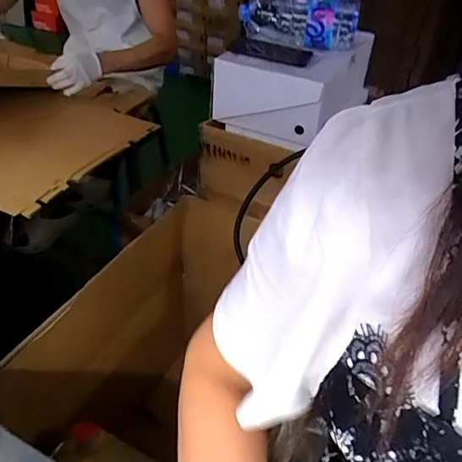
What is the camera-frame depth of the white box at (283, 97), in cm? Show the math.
Edge pixels: (212, 115), (367, 91)
Real size parallel to the image plane ≈ 32.9 cm
Apparent size = sqrt((367 - 212)^2 + (115 - 91)^2) = 157 px
Focal length ≈ 470 px
Depth = focal length * real size / apparent size = 470 * 32.9 / 157 = 98.5 cm
